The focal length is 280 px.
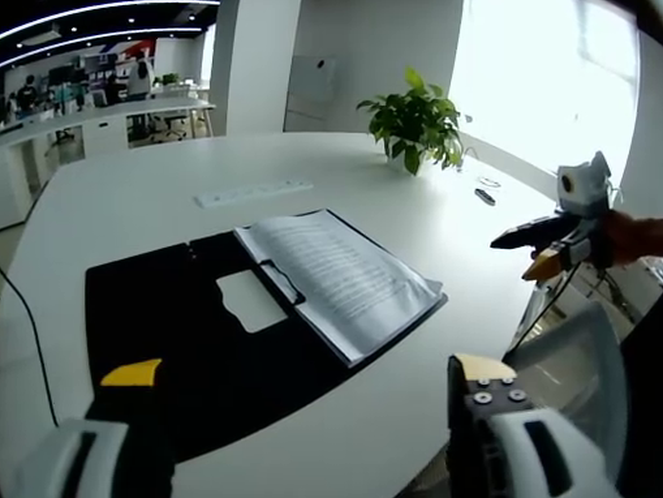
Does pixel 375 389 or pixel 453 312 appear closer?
pixel 375 389

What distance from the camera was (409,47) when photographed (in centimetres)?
219.5

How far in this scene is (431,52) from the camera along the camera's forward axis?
207.3 cm

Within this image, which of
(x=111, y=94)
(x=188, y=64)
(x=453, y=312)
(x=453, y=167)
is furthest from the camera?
(x=188, y=64)

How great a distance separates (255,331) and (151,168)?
2.132 feet

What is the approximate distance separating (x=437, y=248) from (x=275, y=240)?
1.089 ft

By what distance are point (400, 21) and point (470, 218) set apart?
8.931 ft

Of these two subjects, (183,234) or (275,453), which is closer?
(275,453)

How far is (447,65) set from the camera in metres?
2.03

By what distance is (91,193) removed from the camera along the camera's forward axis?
0.49 meters

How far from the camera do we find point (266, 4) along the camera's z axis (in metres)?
1.93

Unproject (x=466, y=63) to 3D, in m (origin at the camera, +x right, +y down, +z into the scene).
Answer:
(1.322, -1.701, 1.910)

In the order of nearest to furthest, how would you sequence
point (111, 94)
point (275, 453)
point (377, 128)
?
point (275, 453) → point (377, 128) → point (111, 94)

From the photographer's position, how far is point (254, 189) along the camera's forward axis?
626 mm

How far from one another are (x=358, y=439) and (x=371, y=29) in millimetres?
3459

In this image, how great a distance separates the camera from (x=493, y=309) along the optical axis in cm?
41.3

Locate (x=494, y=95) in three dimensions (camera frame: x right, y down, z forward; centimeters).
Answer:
(150.2, -133.5, 186.6)

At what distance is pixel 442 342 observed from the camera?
0.34 m

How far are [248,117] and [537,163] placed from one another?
2931mm

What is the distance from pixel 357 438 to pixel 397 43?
3184 millimetres

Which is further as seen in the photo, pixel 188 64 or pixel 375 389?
pixel 188 64

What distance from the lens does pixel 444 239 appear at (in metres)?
0.59

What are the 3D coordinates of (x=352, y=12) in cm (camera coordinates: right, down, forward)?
(33.6, -285.9, 242.1)
